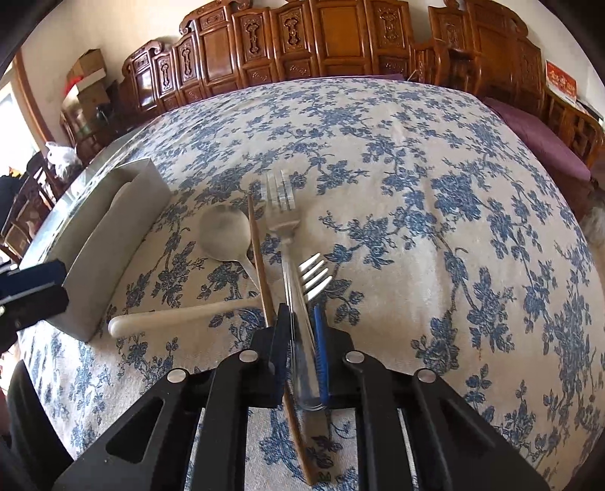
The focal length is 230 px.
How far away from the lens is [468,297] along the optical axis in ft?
0.39

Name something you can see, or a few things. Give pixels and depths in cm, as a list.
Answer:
- tray [113,226]: 16.4 cm
- white plastic fork [170,314]: 14.5 cm
- metal fork [283,211]: 18.8 cm
- brown chopstick [258,260]: 16.1 cm
- metal spoon [223,234]: 18.4 cm

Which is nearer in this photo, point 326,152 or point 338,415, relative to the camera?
point 338,415

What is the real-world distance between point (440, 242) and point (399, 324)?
2.77 inches

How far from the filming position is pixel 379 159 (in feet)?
0.70

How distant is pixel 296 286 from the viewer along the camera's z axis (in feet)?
0.45

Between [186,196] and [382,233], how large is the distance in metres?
0.21

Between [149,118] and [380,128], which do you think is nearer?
[380,128]

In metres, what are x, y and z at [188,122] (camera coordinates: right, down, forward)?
(-0.269, -0.316, 0.441)

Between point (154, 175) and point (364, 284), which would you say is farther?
point (154, 175)

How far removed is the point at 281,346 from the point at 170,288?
121mm

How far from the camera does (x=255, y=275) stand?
156 millimetres

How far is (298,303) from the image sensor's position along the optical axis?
0.13 m

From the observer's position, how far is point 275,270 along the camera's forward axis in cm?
15.5

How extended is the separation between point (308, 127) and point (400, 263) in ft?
0.75

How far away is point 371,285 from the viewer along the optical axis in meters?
0.14

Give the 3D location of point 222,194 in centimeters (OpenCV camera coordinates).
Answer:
(-7.8, -6.0, 21.8)

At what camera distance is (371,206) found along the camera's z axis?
17.6 cm
